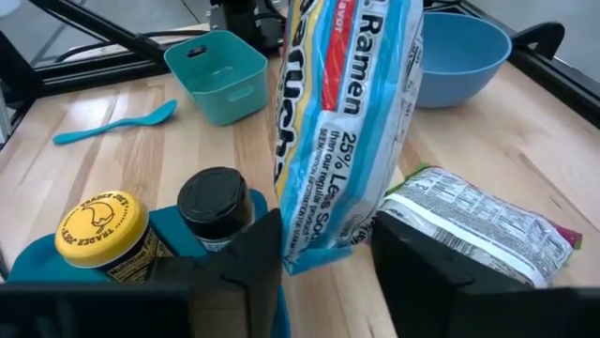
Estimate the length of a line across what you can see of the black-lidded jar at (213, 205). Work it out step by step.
Physical span ≈ 4.2 cm
Edge pixels: (187, 223), (247, 184)
Span in pixels = √((247 - 187)² + (223 - 184)²) = 72 px
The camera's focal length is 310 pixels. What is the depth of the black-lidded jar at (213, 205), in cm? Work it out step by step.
Distance from the camera = focal length × physical span / span in pixels = 310 × 4.2 / 72 = 18.1 cm
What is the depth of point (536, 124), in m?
0.348
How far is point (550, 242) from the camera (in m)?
0.223
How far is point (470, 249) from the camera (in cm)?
21.9
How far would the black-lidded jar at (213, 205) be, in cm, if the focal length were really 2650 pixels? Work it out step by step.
Distance from the camera = focal length × physical span / span in pixels = 2650 × 4.2 / 72 = 154.6 cm
